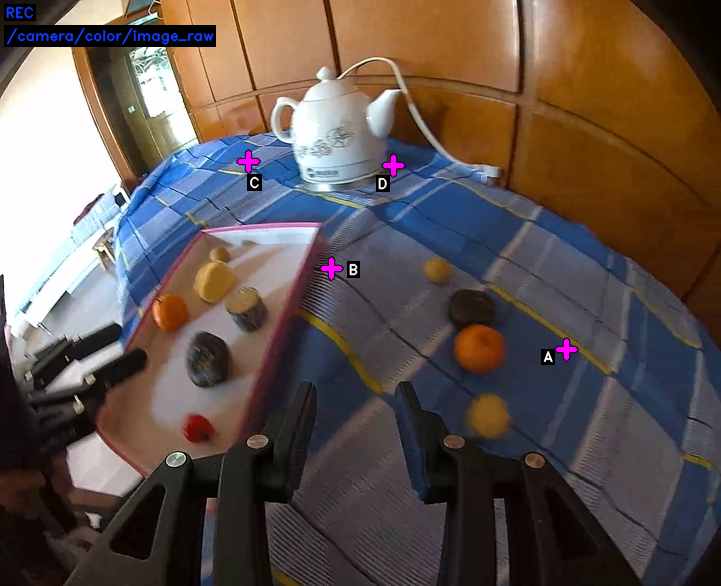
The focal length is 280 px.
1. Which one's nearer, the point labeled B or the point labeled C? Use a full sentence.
Of the point labeled B and the point labeled C, the shallower in depth is the point labeled B.
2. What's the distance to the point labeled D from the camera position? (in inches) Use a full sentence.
Relative to the camera, the point labeled D sits at a depth of 17.0 in.
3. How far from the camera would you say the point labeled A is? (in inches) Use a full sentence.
The camera depth at the point labeled A is 8.1 in.
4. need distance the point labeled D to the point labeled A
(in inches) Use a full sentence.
As the crow flies, the point labeled D to the point labeled A is 15.4 in.
